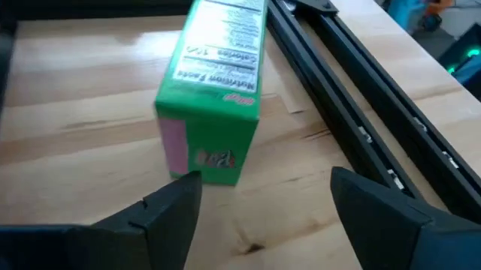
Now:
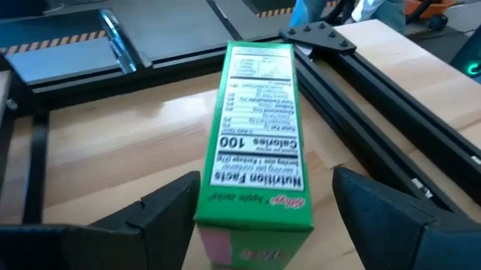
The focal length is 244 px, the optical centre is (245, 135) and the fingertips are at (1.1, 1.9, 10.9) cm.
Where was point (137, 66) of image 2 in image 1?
out of view
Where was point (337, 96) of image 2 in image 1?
[310, 50]
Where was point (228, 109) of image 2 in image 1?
[198, 24]
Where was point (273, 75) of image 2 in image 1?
[245, 4]
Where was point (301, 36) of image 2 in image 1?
out of view
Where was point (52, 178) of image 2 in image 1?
[17, 83]
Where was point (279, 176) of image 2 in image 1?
[235, 80]
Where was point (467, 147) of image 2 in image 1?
[413, 109]
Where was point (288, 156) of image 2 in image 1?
[247, 67]
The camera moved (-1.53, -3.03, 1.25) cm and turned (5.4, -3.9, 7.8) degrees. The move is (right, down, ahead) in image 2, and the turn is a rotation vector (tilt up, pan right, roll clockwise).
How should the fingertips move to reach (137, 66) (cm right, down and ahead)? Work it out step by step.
Match in image 1: out of view, so can't triangulate
Depth ≈ 22.2 cm
Right of the camera = (x - centre x) * depth / focal length = (137 - 245) * 22.2 / 244 = -9.8 cm
Down from the camera = (y - centre y) * depth / focal length = (66 - 135) * 22.2 / 244 = -6.3 cm
From the fingertips = (right, down, depth) - fingertips = (-9.8, -6.3, 22.2) - (1.1, 1.9, 10.9) = (-10.9, -8.2, 11.3) cm
Would the fingertips close on that exact spot? no
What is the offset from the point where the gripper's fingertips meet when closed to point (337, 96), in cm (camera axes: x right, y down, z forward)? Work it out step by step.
Match in image 1: (310, 50)
Lens distortion: small
With the camera's turn undone = (310, 50) rotated by (-5.4, 3.9, -7.8) degrees = (315, 65)
Shift in y = 65 - 96 = -31 px
Pixels from centre = 65 - 135 = -70 px
Depth = (focal length * move down - pixels from centre * move ahead) / shift = (244 * (-3.03) - (-70) * 1.25) / (-31) = (-739.32 - (-87.5)) / (-31) = -651.82 / (-31) = 21.0 cm
Right of the camera = (x - centre x) * depth / focal length = (337 - 245) * 21.0 / 244 = 7.9 cm
Down from the camera = (y - centre y) * depth / focal length = (96 - 135) * 21.0 / 244 = -3.4 cm
From the fingertips = (right, down, depth) - fingertips = (7.9, -3.4, 21.0) - (1.1, 1.9, 10.9) = (6.8, -5.3, 10.1) cm
Would the fingertips close on that exact spot? no
